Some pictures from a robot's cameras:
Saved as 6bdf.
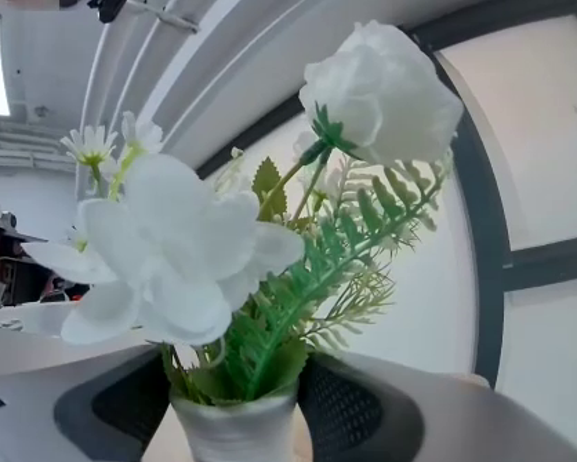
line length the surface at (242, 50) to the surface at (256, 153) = 0.52 metres
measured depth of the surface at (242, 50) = 0.74 metres
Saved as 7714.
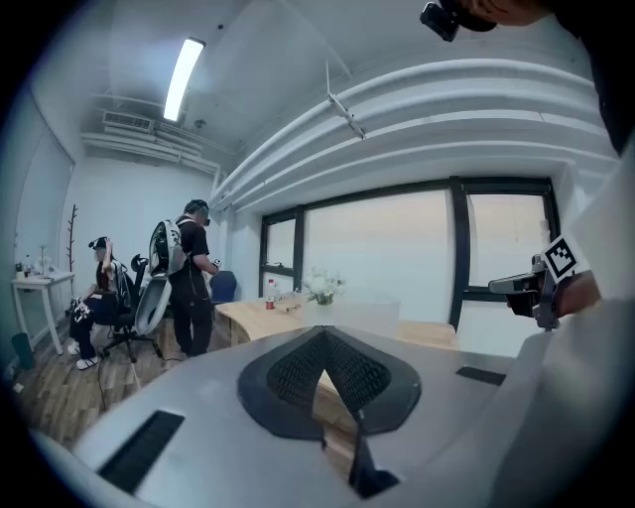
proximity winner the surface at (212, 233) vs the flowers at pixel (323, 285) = The flowers at pixel (323, 285)
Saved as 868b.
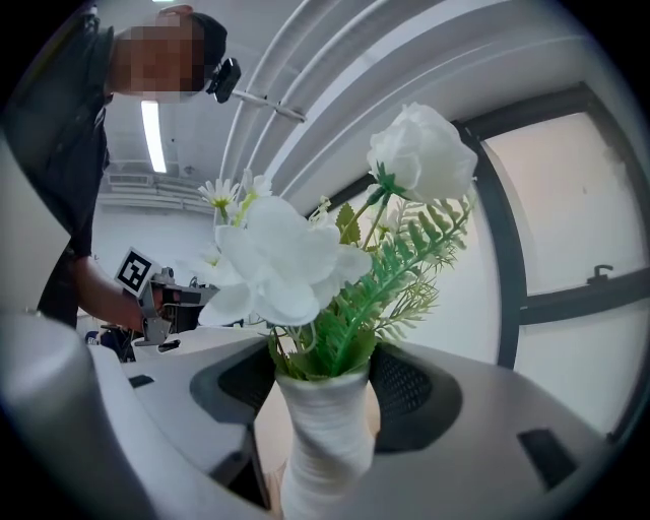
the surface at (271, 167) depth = 1.02 metres
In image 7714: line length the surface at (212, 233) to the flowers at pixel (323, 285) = 2.82 metres
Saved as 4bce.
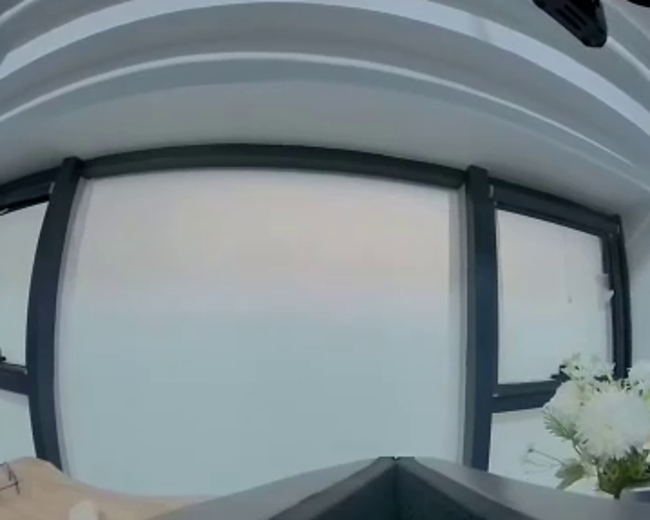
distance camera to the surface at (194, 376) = 0.81 metres
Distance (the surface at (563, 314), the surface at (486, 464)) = 0.71 metres
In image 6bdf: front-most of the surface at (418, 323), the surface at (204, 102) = The surface at (418, 323)
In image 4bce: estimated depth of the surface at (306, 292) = 0.89 metres
